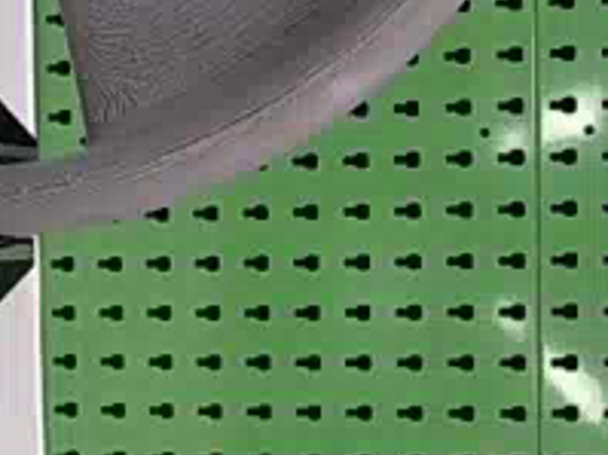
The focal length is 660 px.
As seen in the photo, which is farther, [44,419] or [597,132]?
[44,419]

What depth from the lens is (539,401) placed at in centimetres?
63.4

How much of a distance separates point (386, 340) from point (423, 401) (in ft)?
0.226

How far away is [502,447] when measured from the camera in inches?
25.24

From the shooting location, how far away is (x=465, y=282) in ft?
2.097

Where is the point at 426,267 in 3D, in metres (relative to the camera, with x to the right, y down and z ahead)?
(0.118, 0.038, 0.642)

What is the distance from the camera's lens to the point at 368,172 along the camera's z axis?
25.32 inches

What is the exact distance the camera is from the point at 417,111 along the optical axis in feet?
2.103

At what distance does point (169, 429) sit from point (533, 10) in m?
0.541

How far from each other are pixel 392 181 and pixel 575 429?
0.958ft

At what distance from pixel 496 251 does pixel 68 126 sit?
0.442 meters

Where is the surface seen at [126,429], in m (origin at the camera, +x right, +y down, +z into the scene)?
(-0.179, 0.204, 0.673)

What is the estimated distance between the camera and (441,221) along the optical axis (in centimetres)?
63.9

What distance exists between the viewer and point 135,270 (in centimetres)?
66.4

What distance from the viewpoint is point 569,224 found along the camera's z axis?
623 millimetres

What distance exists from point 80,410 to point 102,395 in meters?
0.028

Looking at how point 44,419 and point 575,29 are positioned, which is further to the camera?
point 44,419

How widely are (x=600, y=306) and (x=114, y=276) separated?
1.549ft

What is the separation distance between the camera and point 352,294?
0.650 metres

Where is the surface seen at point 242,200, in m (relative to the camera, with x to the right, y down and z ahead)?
(-0.061, -0.028, 0.654)
